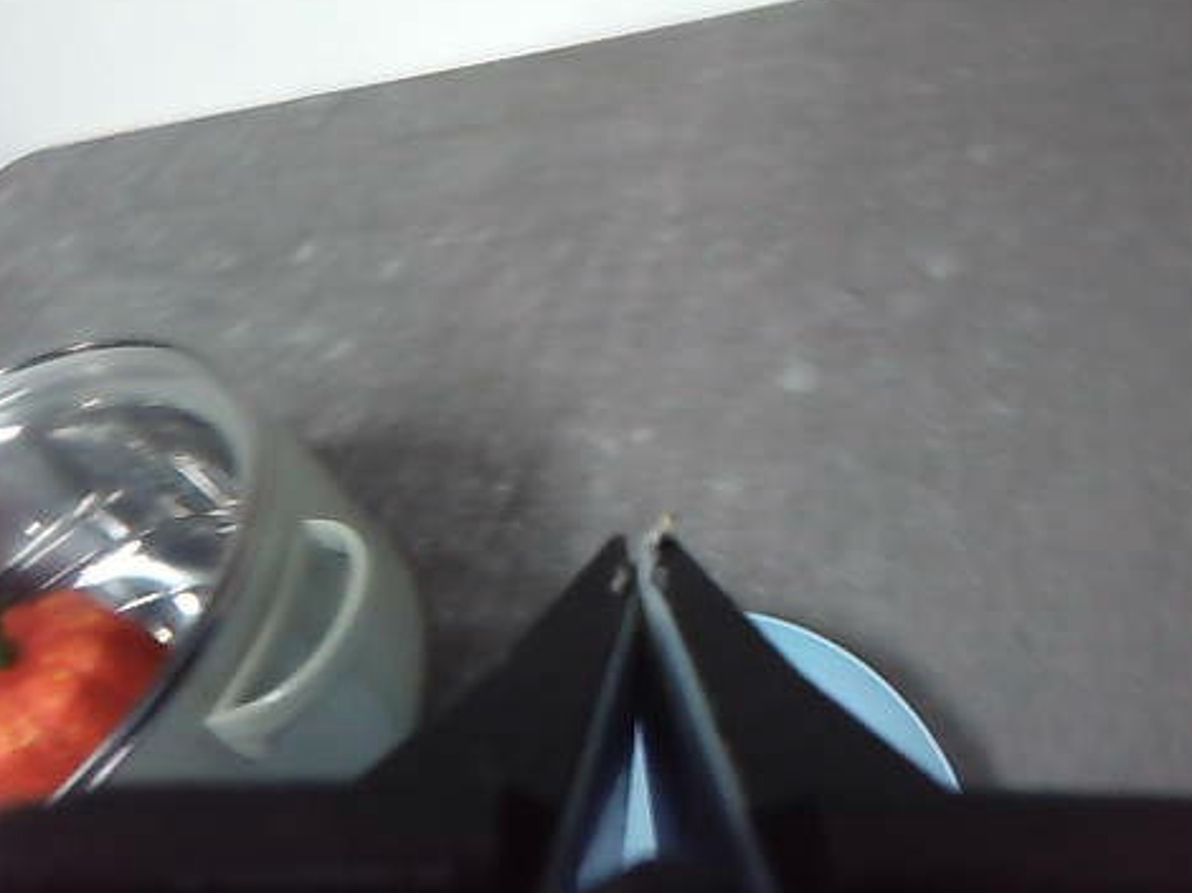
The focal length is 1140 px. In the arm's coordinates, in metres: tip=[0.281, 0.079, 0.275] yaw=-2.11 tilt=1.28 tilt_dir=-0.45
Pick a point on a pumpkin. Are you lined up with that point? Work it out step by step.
Pumpkin: pixel (39, 691)
Spot straight below the gripper: below the image
Gap right in the image: about -0.255 m
Gap up in the image: about 0.135 m
Image right, in the arm's axes = (cos(yaw), sin(yaw)) = (cos(-2.11), sin(-2.11)) = (-0.513, -0.858)
Image up, in the arm's axes = (-sin(yaw), cos(yaw)) = (0.858, -0.513)
Move = gap right * image right + gap up * image up = -0.255 * (-0.513, -0.858) + 0.135 * (0.858, -0.513) = (0.247, 0.150) m
New position = tip + move = (0.281, 0.079) + (0.247, 0.150) = (0.528, 0.229) m
Length of the move = sqrt(0.247^2 + 0.150^2) = 0.289 m
Lined up (within 0.02 m)? 0.289 >= 0.02, so no
